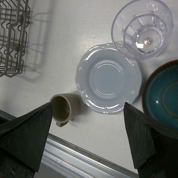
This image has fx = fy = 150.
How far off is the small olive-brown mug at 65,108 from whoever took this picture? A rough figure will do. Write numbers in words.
Thirty-eight centimetres
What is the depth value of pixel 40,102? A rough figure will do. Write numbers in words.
Forty-four centimetres
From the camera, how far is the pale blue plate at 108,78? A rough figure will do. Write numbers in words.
Thirty-two centimetres
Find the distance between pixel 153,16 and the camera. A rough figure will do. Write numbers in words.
Twenty-six centimetres
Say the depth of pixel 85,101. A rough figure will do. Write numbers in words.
Thirty-four centimetres
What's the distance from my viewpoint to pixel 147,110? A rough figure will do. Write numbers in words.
Twenty-eight centimetres
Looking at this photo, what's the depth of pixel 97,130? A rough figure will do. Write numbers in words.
Thirty-five centimetres
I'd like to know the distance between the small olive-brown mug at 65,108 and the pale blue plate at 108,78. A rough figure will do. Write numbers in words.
Fourteen centimetres
